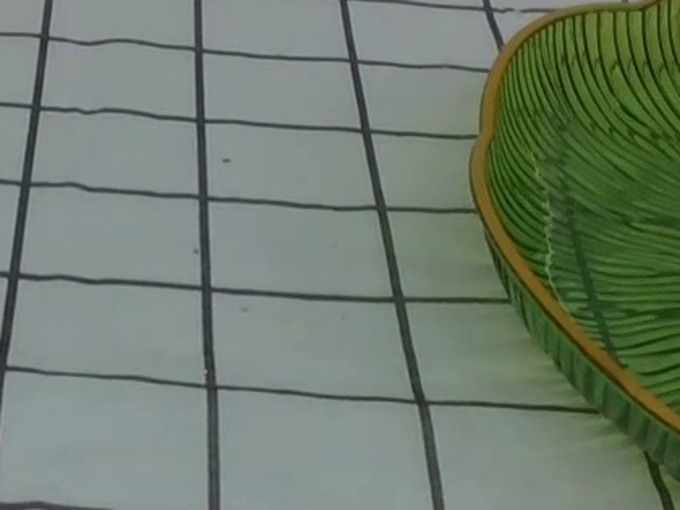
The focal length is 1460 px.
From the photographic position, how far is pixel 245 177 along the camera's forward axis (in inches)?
15.51

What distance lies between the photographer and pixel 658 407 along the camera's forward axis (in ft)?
0.953

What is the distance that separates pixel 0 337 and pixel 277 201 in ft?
0.301

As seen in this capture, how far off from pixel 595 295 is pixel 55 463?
14.5cm

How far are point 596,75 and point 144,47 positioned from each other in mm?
129

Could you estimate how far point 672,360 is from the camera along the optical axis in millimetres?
359

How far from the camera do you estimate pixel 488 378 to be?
344 millimetres

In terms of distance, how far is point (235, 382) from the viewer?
32.8 centimetres

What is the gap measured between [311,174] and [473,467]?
111 millimetres

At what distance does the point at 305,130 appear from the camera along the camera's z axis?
41.7 centimetres

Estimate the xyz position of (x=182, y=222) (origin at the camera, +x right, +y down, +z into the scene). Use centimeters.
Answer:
(-4.0, -0.9, 37.3)

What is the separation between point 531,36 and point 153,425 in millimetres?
152

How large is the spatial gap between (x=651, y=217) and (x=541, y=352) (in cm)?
6.8

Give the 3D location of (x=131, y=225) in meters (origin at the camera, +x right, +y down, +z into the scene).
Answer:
(-0.052, -0.008, 0.369)

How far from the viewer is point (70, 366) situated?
0.323 meters

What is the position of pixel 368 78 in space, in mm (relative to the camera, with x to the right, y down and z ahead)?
(8, -52, 446)

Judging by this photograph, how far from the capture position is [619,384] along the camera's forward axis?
297 mm

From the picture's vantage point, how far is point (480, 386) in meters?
0.342
